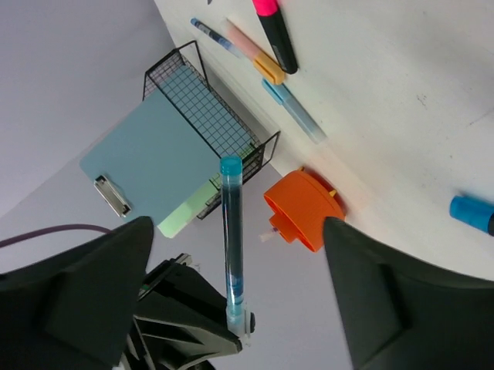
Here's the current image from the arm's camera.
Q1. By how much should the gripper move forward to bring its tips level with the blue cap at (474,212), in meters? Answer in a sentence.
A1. To be level with the blue cap at (474,212), the gripper must still advance 0.056 meters.

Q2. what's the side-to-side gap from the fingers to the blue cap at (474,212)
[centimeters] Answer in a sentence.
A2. Measured left/right from the fingertips, the blue cap at (474,212) sits 18.9 centimeters right.

